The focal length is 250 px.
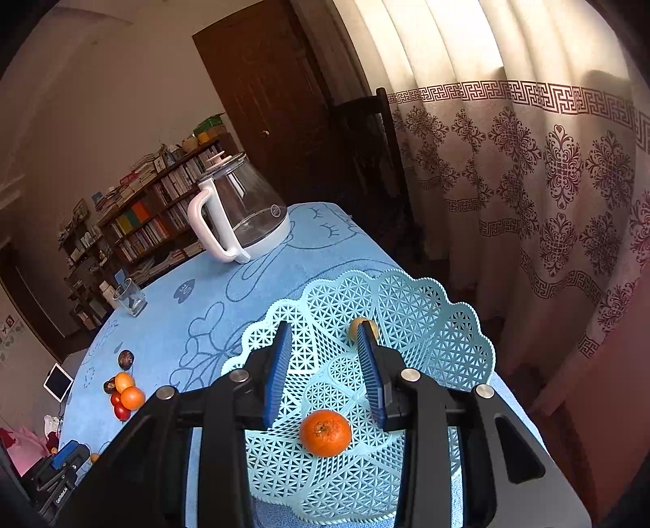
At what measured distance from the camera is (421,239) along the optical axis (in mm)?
1175

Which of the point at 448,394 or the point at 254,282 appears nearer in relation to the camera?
the point at 448,394

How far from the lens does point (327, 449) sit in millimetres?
139

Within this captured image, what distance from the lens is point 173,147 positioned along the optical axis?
152.6cm

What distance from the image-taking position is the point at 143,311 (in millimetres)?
478

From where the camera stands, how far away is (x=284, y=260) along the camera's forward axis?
405mm

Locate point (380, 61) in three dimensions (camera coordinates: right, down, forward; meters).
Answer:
(0.257, -0.906, 0.807)

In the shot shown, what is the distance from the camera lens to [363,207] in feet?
4.472

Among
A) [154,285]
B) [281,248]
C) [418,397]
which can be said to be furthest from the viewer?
[154,285]

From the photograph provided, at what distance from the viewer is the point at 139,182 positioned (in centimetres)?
156.6

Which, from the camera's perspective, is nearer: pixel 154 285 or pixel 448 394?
pixel 448 394

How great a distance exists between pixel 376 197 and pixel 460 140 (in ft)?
2.149

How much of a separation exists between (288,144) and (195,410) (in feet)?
6.571

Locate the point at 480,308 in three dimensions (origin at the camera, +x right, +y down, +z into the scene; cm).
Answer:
(58.4, 15.6, 78.4)

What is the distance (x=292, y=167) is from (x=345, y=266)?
176.2 centimetres

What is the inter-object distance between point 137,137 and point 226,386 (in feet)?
7.904

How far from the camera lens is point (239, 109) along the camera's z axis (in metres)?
1.580

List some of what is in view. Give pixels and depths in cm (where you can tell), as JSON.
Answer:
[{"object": "round brown fruit", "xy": [355, 324]}, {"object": "orange", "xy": [325, 431], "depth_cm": 14.5}, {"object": "curtain", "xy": [549, 163]}, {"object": "light blue lattice basket", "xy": [406, 280], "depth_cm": 21.2}]
